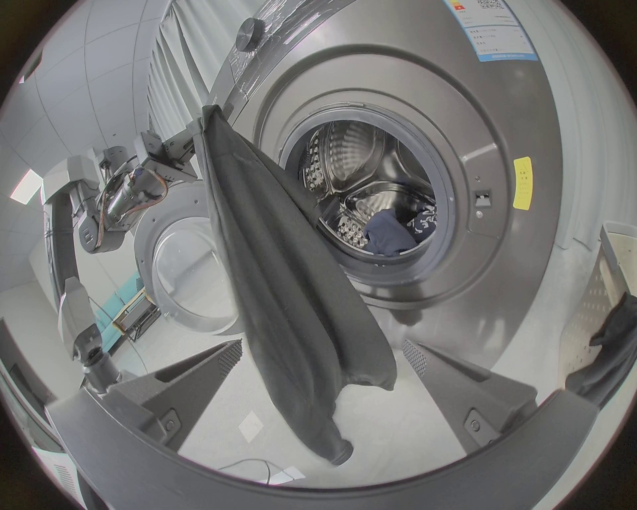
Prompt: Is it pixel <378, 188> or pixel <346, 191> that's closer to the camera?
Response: Pixel <378, 188>

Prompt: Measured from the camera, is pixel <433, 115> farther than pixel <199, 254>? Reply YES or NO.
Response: NO

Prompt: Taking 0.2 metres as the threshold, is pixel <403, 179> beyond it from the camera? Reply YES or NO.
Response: YES

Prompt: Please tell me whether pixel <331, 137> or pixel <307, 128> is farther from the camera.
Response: Pixel <331, 137>

